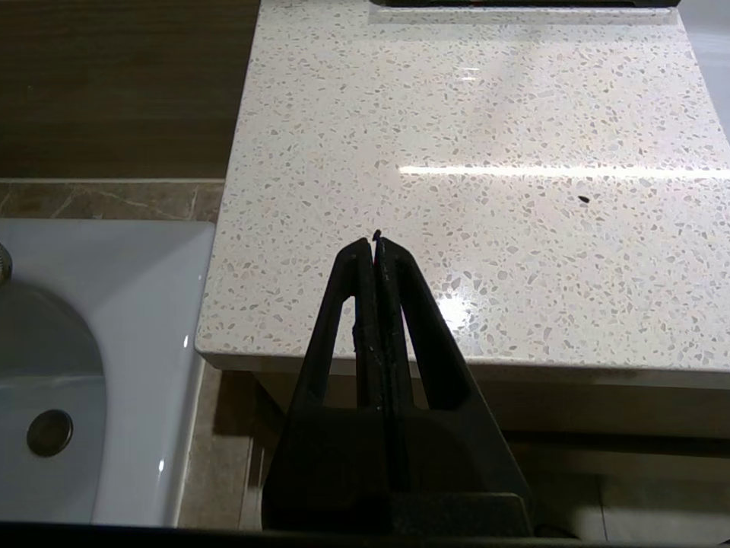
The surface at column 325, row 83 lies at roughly 35.3 centimeters from the camera.
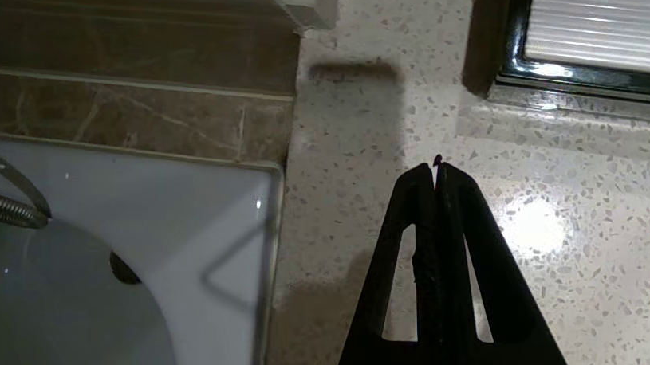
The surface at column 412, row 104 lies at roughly 27.4 centimeters from the camera.
